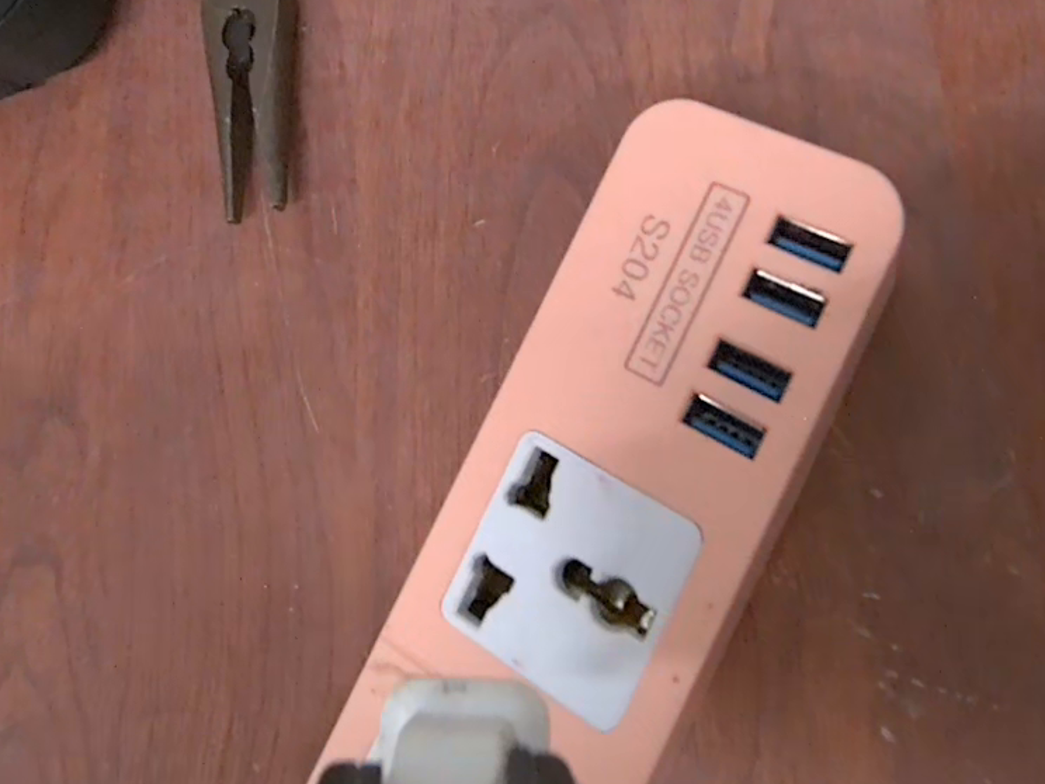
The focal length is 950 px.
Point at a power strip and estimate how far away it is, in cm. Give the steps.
Location: (611, 516)
Endpoints: (487, 416), (767, 552)
Size in pixels = sqrt((767 - 487)**2 + (552 - 416)**2) = 311 px
Actual size ~ 5.0 cm
Depth = focal length * actual size / size in pixels = 950 * 5.0 / 311 = 15.3 cm
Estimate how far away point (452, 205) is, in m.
0.222
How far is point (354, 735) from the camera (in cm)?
16.7
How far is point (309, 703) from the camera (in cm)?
20.3
